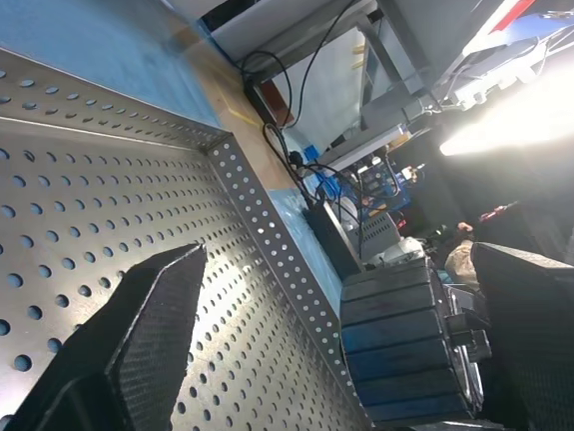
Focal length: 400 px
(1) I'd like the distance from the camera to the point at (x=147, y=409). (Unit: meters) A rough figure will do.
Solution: 0.07 m
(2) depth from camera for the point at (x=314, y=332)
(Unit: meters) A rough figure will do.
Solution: 0.44 m
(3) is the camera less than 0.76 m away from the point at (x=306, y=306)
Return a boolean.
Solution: true
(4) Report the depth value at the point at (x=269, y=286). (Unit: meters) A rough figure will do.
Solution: 0.41 m
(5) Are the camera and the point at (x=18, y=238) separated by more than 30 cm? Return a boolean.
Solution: false
